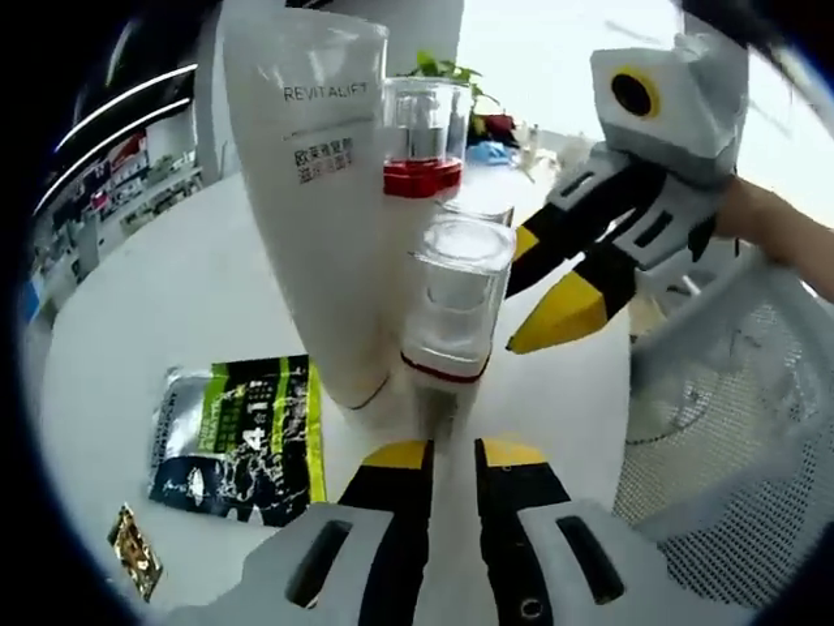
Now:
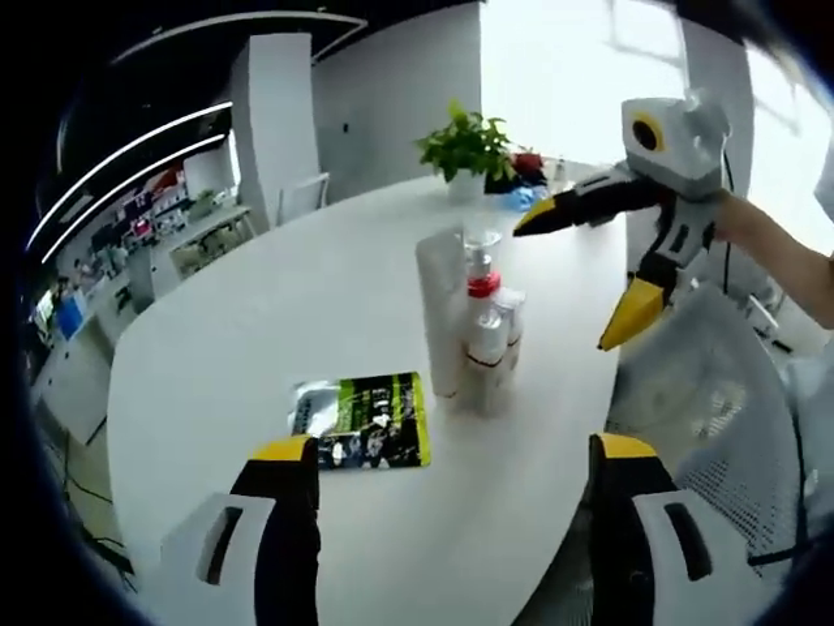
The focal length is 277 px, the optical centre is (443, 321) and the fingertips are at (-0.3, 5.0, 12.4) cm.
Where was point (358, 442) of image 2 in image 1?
[224, 474]
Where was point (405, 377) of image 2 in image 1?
[300, 361]
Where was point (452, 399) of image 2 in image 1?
[363, 411]
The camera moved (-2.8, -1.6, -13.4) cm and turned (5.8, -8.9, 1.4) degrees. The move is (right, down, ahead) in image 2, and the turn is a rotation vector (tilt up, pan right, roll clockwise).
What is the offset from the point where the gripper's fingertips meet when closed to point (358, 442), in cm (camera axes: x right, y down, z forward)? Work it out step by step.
Same point in image 1: (224, 474)
Lens distortion: too large to triangulate
Estimated depth: about 25.0 cm
Right of the camera: about -8.5 cm
Down from the camera: about 12.3 cm
From the fingertips = (right, down, depth) - fingertips = (-8.5, 12.3, 25.0) - (-0.3, 5.0, 12.4) = (-8.2, 7.3, 12.6) cm
Is that point where the fingertips would close? no
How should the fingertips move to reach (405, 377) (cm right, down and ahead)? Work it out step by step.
Same point in image 1: (300, 361)
Lens distortion: too large to triangulate
Estimated depth: about 32.0 cm
Right of the camera: about -4.4 cm
Down from the camera: about 6.7 cm
From the fingertips = (right, down, depth) - fingertips = (-4.4, 6.7, 32.0) - (-0.3, 5.0, 12.4) = (-4.1, 1.7, 19.6) cm
Is that point where the fingertips would close? no
